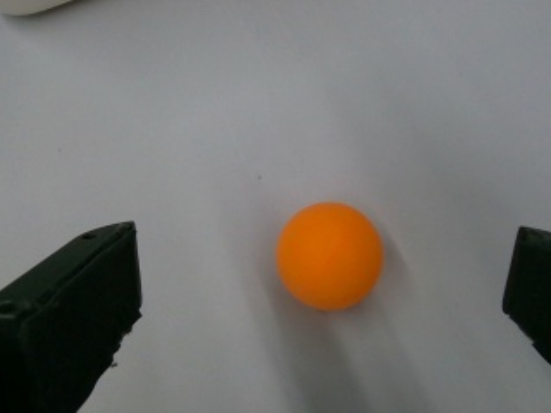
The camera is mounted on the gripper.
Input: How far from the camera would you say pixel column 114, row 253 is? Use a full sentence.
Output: The distance between the lens and pixel column 114, row 253 is 6.7 centimeters.
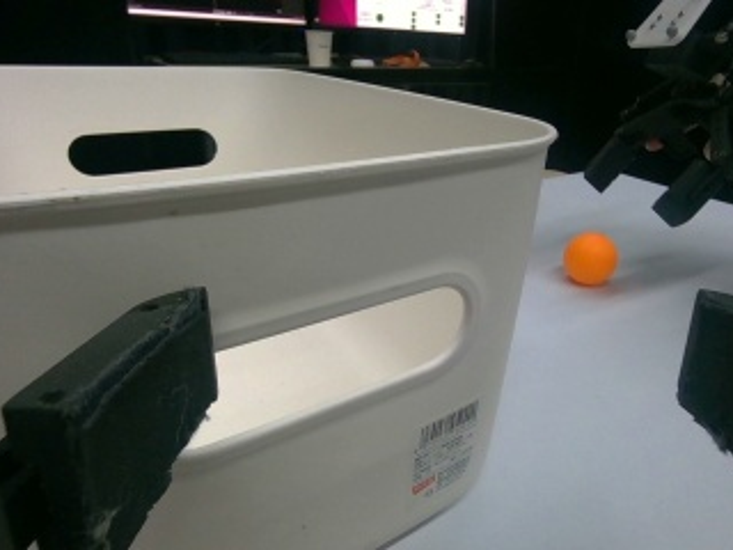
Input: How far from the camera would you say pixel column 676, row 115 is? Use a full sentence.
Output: The distance between the lens and pixel column 676, row 115 is 34.7 centimeters.
